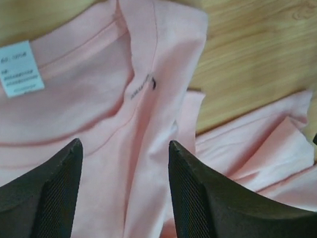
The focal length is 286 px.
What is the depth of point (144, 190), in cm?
24.6
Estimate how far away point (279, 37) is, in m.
0.252
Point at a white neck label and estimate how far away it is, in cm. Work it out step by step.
Pixel: (18, 67)
Opposite edges: (9, 45), (25, 93)
Size in pixels = sqrt((25 - 9)^2 + (93 - 45)^2) = 51 px
Real size ≈ 3.4 cm
Distance from the camera = focal length * real size / size in pixels = 286 * 3.4 / 51 = 19.1 cm
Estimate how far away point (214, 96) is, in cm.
26.3
